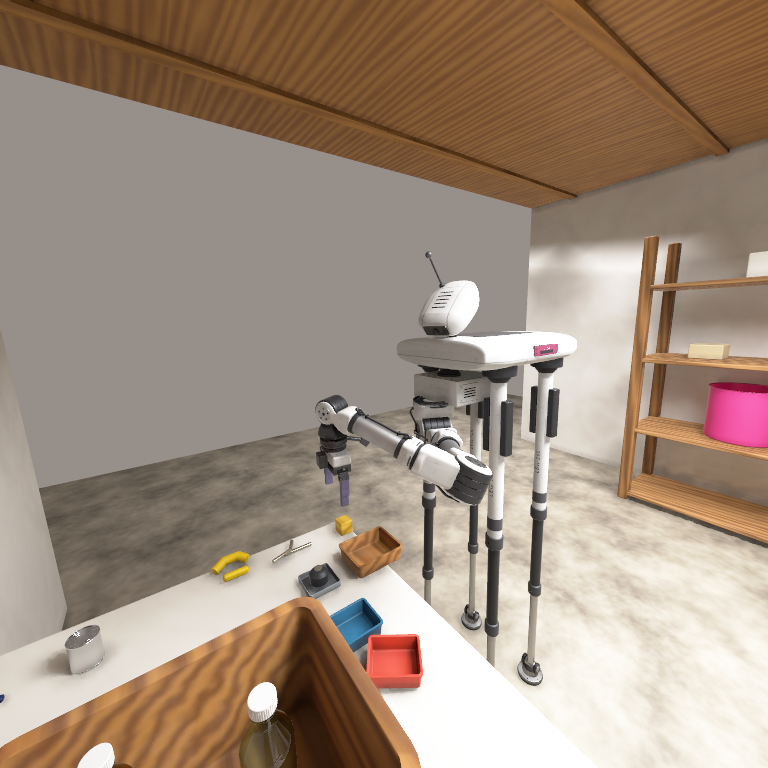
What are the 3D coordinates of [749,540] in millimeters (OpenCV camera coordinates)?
(2355, 1008, 2203)

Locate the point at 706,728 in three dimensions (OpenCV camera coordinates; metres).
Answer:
(1.154, 1.233, 1.223)

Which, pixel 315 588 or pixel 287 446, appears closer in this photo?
pixel 315 588

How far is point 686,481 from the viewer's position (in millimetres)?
2874

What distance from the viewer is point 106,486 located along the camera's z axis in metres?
3.222

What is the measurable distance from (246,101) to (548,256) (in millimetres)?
3033

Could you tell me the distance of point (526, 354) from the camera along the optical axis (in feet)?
3.235

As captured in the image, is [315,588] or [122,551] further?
[122,551]

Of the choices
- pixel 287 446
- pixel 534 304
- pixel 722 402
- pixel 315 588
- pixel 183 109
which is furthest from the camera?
pixel 287 446

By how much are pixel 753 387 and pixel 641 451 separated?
0.971m

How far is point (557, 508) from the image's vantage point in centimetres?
263.1

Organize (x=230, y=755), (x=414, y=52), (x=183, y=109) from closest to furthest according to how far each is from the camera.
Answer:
1. (x=230, y=755)
2. (x=414, y=52)
3. (x=183, y=109)

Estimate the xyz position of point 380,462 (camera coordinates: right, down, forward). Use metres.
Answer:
(-0.037, 0.820, 3.571)

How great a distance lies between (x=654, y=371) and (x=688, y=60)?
207.8 cm

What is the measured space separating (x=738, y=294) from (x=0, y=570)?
14.225ft

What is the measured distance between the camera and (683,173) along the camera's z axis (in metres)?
2.637

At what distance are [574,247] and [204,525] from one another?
4079 mm

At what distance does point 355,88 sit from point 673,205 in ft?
8.684

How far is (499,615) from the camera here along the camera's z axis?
67.30 inches

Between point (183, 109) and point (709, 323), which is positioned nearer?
point (183, 109)

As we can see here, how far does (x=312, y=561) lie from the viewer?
1.034 meters

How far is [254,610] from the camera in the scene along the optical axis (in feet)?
2.837

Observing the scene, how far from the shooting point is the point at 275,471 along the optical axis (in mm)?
3434
